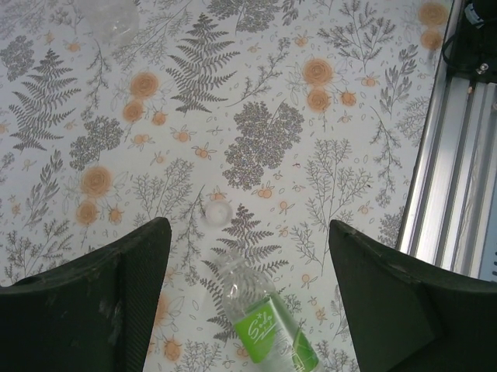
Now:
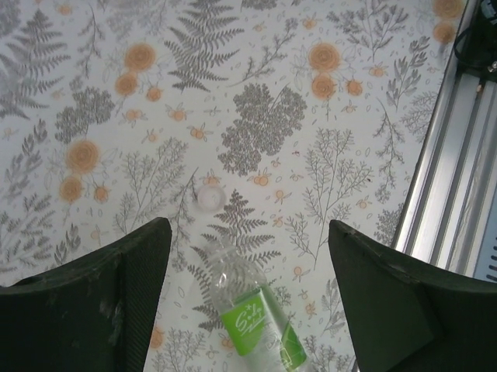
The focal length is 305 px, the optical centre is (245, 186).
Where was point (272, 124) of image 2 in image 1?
[272, 139]
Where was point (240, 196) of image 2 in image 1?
[246, 209]
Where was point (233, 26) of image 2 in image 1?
[229, 50]
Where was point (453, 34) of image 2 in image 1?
[440, 40]
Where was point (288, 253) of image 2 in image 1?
[295, 261]
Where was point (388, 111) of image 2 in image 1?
[383, 119]
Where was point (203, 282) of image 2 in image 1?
[216, 294]
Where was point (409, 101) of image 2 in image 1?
[402, 107]
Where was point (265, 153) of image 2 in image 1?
[267, 166]
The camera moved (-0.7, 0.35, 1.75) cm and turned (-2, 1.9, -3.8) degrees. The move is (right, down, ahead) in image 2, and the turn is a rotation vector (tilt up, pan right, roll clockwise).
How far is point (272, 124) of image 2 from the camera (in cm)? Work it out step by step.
In image 1: (272, 139)
Lens distortion: small
With the camera's turn undone = (272, 139) rotated by (2, -1.9, 3.8) degrees = (265, 130)
Disparity in x = 265 - 272 = -7 px, too small to triangulate
Depth by eye ≈ 37.2 cm
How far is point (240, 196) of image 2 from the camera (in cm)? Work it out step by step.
In image 1: (246, 209)
Lens distortion: small
With the camera's turn undone = (246, 209) rotated by (2, -1.9, 3.8) degrees = (235, 198)
Disparity in x = 235 - 240 = -5 px, too small to triangulate
Depth by eye ≈ 35.7 cm
